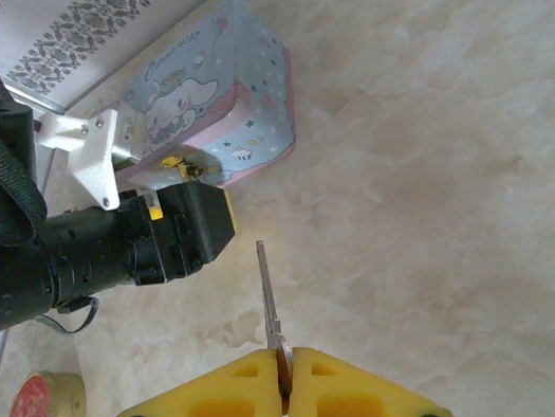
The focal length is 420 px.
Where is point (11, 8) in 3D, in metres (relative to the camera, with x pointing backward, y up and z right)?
(-0.605, 0.291, -0.389)

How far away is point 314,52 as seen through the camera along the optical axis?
0.376 meters

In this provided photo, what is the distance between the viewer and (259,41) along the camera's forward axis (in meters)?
0.355

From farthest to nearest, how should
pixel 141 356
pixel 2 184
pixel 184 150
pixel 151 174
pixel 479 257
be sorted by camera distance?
pixel 141 356 → pixel 151 174 → pixel 184 150 → pixel 479 257 → pixel 2 184

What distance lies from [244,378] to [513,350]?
18.2 cm

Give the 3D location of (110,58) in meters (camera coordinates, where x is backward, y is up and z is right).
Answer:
(-0.689, 0.248, -0.277)

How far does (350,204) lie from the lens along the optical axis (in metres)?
0.298

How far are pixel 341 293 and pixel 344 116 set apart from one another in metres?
0.138

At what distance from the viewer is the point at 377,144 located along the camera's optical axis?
29.8 cm

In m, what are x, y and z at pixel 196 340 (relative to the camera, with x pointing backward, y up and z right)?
(-0.357, -0.114, -0.070)

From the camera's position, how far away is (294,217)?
32.9 cm

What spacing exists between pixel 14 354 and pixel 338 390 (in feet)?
2.256

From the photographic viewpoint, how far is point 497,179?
237mm

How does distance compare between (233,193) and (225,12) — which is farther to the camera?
(233,193)

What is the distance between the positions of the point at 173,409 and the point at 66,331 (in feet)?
1.687

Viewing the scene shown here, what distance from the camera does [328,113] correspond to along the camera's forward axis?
1.116ft

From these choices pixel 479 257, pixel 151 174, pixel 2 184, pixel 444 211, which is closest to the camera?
pixel 2 184

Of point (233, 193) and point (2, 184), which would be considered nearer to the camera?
point (2, 184)

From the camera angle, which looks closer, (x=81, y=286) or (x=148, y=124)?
(x=81, y=286)

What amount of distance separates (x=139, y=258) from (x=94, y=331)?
248 millimetres

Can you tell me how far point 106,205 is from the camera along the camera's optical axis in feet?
0.934

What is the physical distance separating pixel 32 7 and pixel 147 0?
0.583 ft

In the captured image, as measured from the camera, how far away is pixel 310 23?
39.2cm
